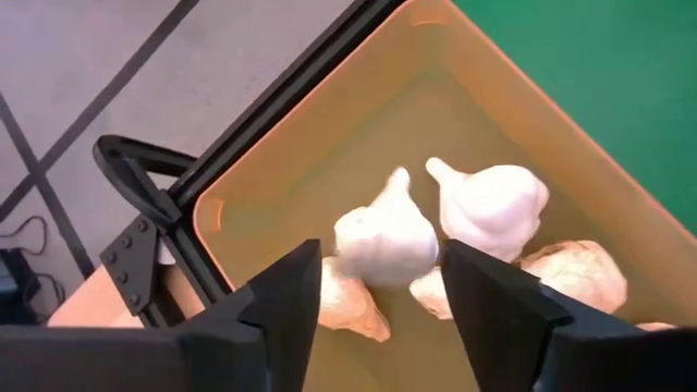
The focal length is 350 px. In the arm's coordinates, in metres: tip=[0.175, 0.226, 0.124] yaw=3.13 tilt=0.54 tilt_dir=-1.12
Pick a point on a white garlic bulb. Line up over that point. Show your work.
White garlic bulb: at (427, 288)
Where the gripper would land: (411, 254)
Error right in the image ≈ 0.007 m
Error up in the image ≈ -0.019 m
Image right, in the arm's axes = (cos(yaw), sin(yaw)) = (cos(3.13), sin(3.13)) = (-1.000, 0.012)
Image up, in the arm's axes = (-sin(yaw), cos(yaw)) = (-0.012, -1.000)
Move = error right × image right + error up × image up = 0.007 × (-1.000, 0.012) + (-0.019) × (-0.012, -1.000) = (-0.007, 0.019) m
Goal = tip + move = (0.175, 0.226) + (-0.007, 0.019) = (0.168, 0.245) m
Distance to move = √((-0.007)² + 0.019²) = 0.02025 m
Lined up already (within 0.02 m)? 0.02025 ≥ 0.02, so no
